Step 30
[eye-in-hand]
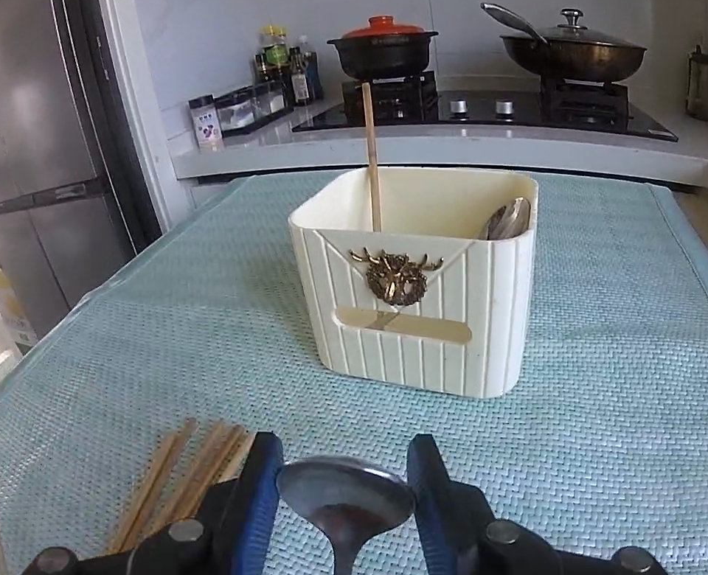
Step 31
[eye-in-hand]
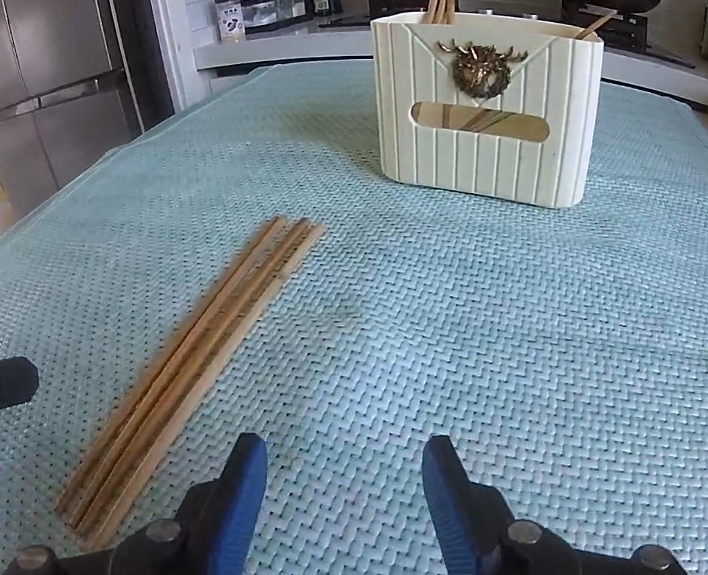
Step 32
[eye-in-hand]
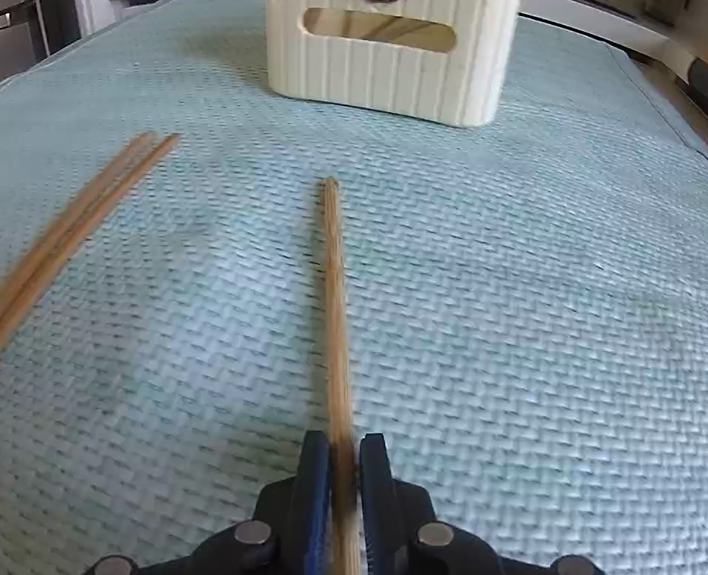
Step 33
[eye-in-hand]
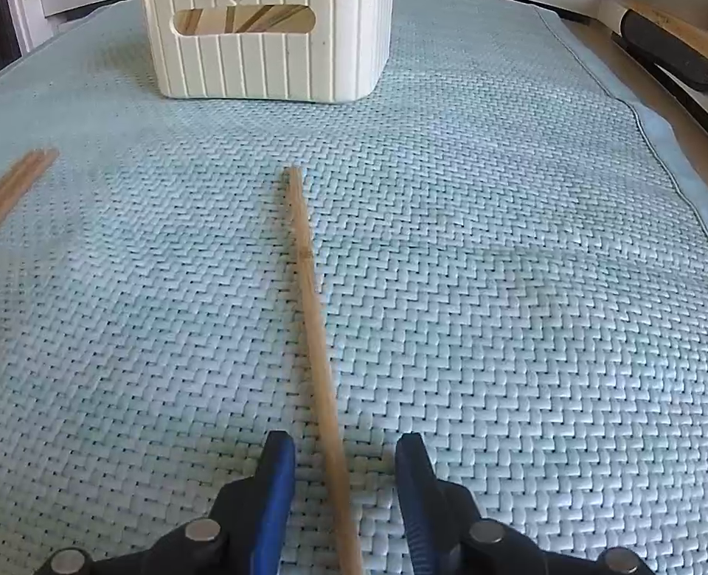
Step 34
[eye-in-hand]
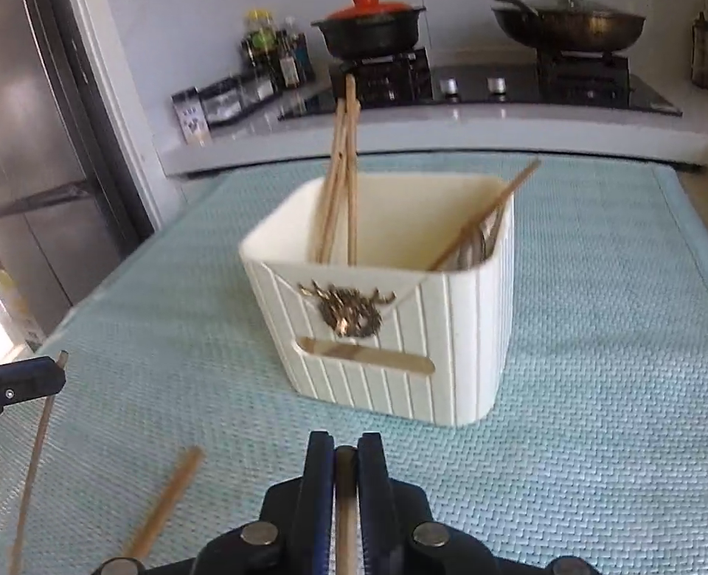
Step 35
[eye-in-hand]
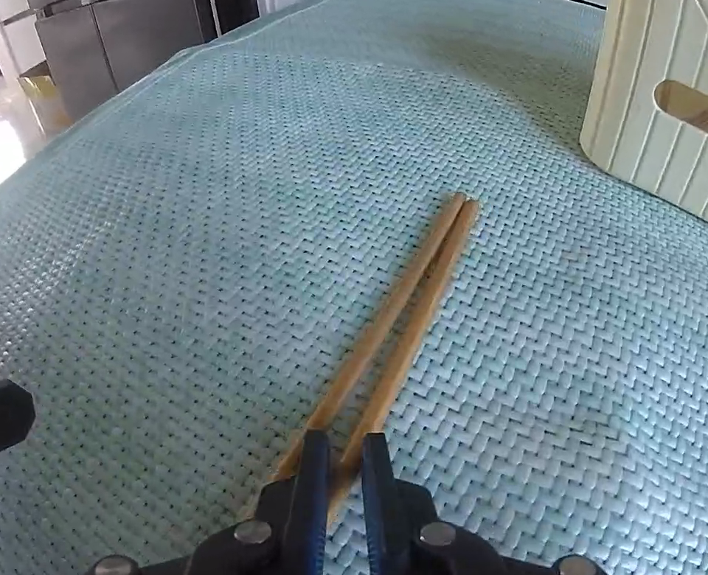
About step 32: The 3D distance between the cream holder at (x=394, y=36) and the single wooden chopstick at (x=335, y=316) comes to 7.5 inches.
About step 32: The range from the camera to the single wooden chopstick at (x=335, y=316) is 6.2 inches.
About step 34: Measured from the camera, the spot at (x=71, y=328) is 19.3 inches away.
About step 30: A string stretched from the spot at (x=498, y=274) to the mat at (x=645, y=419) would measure 6.3 inches.
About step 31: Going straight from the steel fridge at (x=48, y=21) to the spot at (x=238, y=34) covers 20.8 inches.
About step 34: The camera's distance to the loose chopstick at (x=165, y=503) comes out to 10.8 inches.
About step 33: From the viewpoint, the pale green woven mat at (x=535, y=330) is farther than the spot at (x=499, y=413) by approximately 0.9 inches.
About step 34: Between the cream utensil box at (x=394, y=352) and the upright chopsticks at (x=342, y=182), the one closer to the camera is the cream utensil box.
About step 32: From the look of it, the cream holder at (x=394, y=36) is 9.8 inches from the camera.
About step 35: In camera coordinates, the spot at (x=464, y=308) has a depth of 6.4 inches.
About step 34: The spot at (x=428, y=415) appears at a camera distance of 11.3 inches.
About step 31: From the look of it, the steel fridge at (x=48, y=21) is 31.4 inches from the camera.
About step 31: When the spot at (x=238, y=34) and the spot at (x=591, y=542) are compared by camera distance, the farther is the spot at (x=238, y=34).
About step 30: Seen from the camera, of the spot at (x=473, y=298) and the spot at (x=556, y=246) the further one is the spot at (x=556, y=246).
